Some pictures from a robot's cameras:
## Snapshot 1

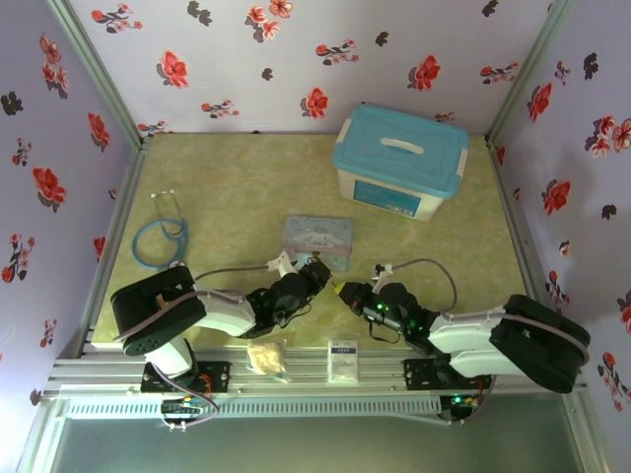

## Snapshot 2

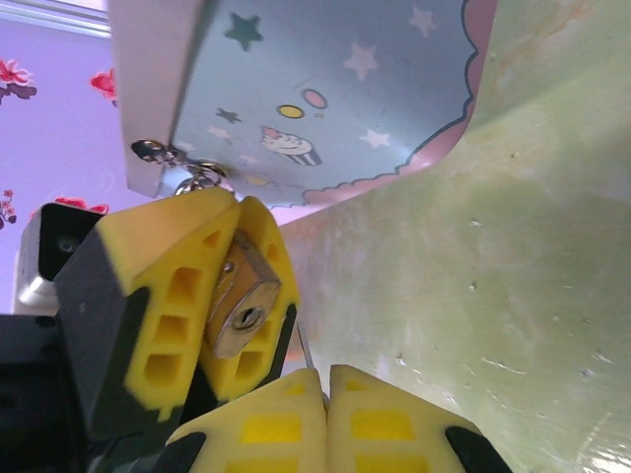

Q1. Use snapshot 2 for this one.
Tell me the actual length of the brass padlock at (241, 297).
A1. roughly 0.033 m

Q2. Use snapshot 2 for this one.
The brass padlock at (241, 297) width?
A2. roughly 0.017 m

